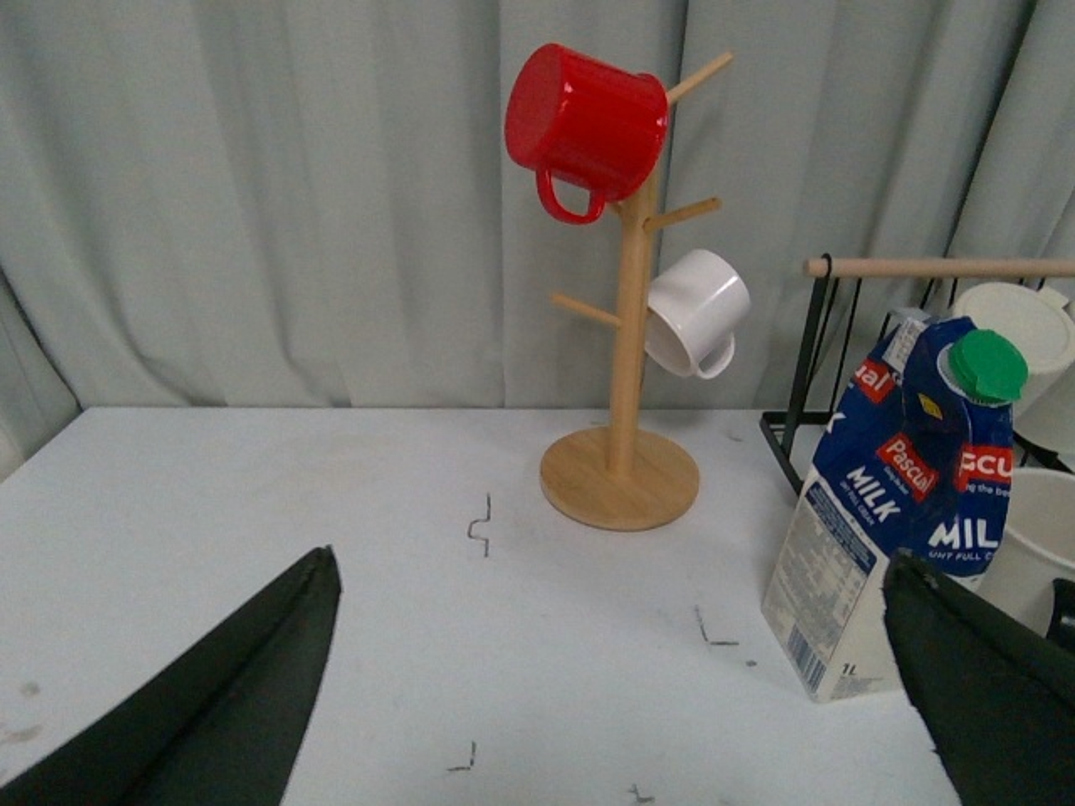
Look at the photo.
Relative to the camera, the cup at [699, 298] sits at a depth of 46 cm.
The width of the cup at [699, 298] is 7 cm.
